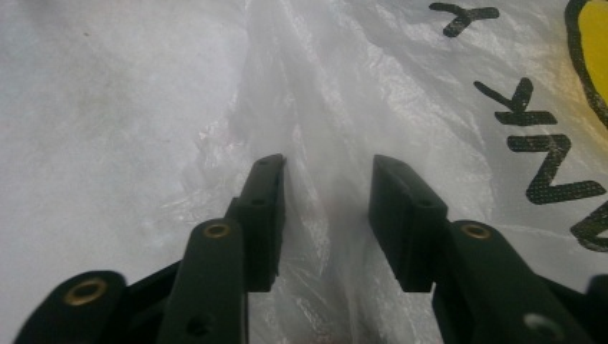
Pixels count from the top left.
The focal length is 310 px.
Looking through the camera, the spot at pixel (152,208) is about 11.0 cm away.
The z-distance from the camera to the bag at (316,92) is 11.6 cm.
Of the spot at pixel (423,258) and the spot at pixel (53,225), the lower depth value goes to the spot at pixel (423,258).
The distance between the lens and the spot at pixel (207,205) is 9.7 cm.
The spot at pixel (343,235) has a depth from the camera of 9.3 cm.
The image puts the spot at pixel (95,306) at a depth of 5.1 cm.
The distance from the camera to the spot at pixel (172,80) comes out to 13.6 cm.
